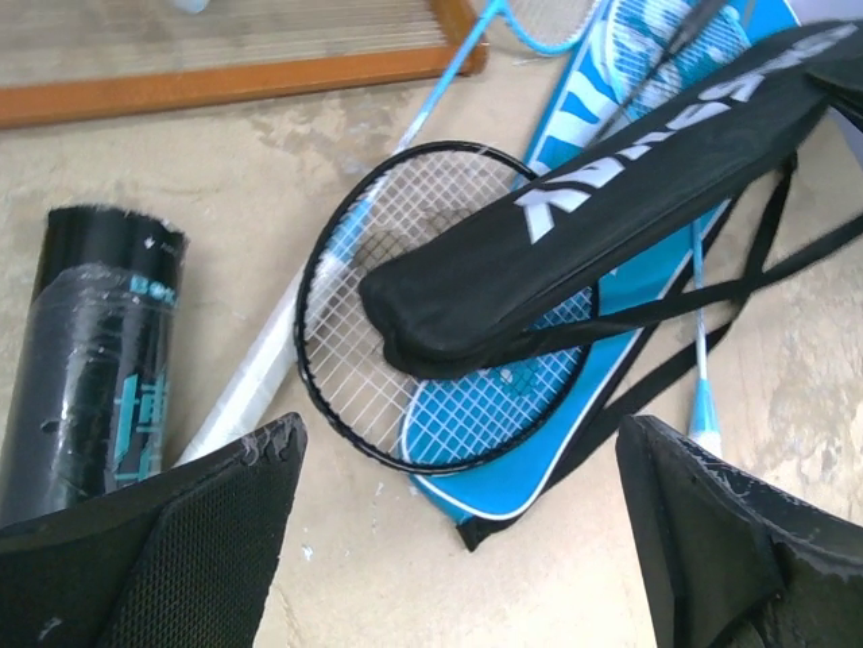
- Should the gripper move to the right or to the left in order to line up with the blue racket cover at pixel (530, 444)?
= right
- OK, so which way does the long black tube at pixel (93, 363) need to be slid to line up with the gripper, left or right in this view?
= right
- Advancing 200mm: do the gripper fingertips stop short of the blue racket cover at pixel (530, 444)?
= No
